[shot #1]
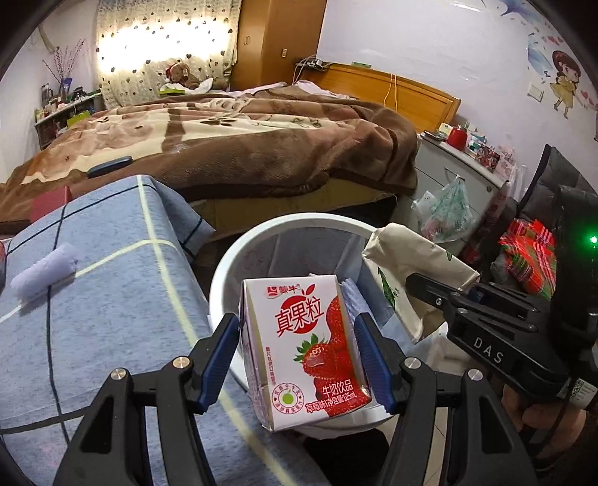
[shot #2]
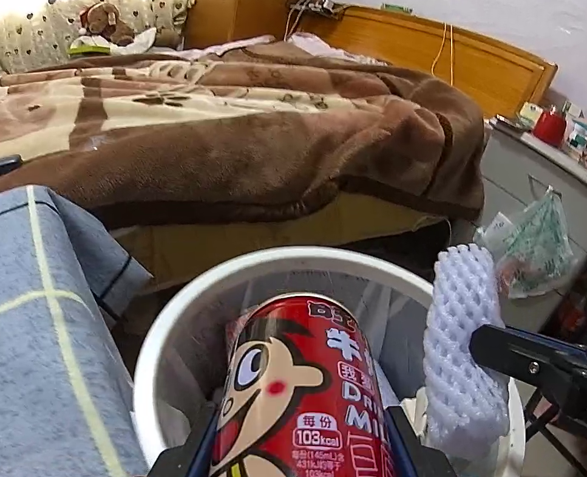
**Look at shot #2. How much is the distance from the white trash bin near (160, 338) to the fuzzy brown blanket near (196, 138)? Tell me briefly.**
Somewhere around 455 millimeters.

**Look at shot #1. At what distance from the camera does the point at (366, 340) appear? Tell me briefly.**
That's 94 millimeters.

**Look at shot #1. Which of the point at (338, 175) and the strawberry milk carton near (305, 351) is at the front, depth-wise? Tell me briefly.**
The strawberry milk carton near (305, 351) is closer to the camera.

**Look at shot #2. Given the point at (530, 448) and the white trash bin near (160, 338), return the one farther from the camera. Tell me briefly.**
The point at (530, 448) is more distant.

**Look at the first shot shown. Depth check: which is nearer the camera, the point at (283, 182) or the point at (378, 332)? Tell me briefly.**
Closer: the point at (378, 332)

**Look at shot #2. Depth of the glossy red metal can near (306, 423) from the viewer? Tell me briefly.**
Depth: 76 millimeters.

